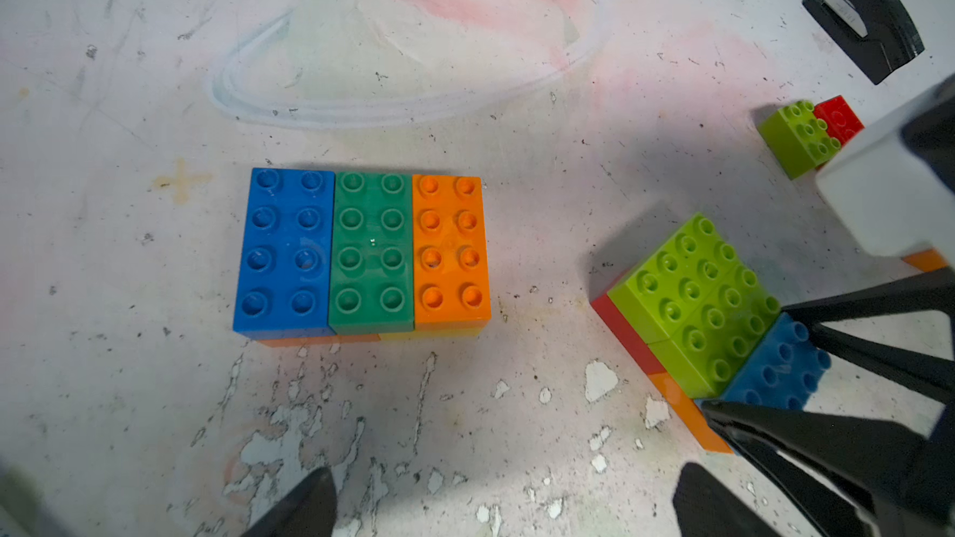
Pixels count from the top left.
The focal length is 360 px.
[request] Would the green brick at (793,131) need a longer hook than the orange top brick at (451,264) to pull it in to the camera?
[reply] Yes
[request] Sweeping your eyes right to left across the picture, which one do you see second, the orange top brick at (451,264) or the green brick at (793,131)?
[reply] The orange top brick
[request] If this photo were mirrored horizontally, which would appear on the right, the orange top brick at (451,264) or the green brick at (793,131)?
[reply] The orange top brick
